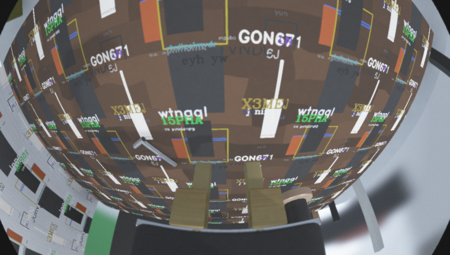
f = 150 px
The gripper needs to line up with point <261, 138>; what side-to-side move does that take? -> 4.1 centimeters right
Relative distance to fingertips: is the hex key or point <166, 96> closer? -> Point <166, 96>
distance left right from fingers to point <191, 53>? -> 3.0 centimeters left
